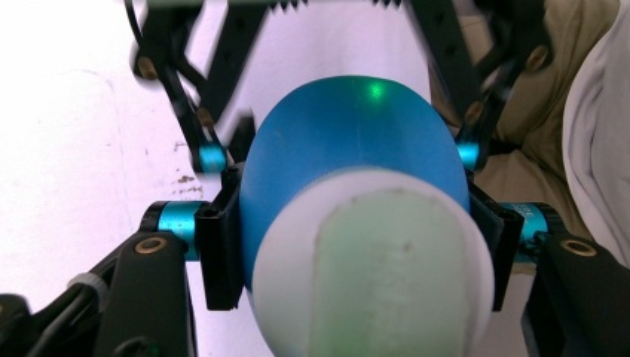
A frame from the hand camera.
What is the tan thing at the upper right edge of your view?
Tan fabric, like someone's trousers
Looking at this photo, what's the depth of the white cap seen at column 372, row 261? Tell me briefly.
Somewhere near 0.059 m.
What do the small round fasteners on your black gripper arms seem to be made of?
Brass-coloured metal
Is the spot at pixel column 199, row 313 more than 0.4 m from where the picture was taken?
no
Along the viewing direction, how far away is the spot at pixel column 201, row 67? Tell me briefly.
About 0.305 m.
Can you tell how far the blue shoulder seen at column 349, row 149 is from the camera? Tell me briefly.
About 0.075 m from the camera.
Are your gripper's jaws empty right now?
No, they're holding something.
